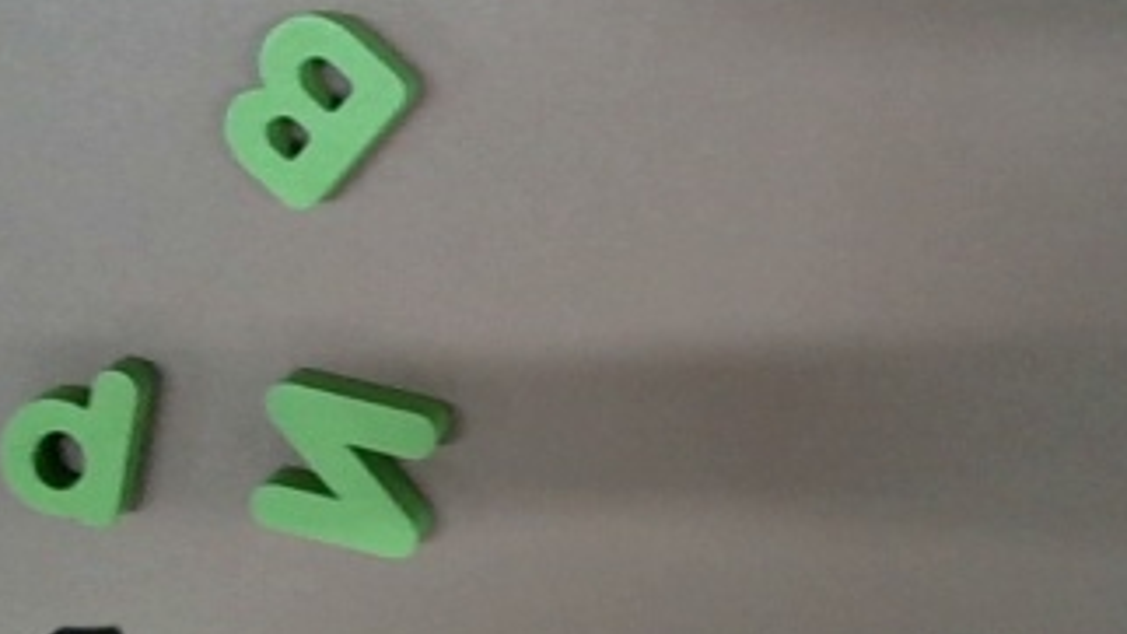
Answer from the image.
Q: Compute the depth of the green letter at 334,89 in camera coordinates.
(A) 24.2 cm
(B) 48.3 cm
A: (A) 24.2 cm
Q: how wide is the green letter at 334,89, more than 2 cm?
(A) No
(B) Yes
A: (B) Yes
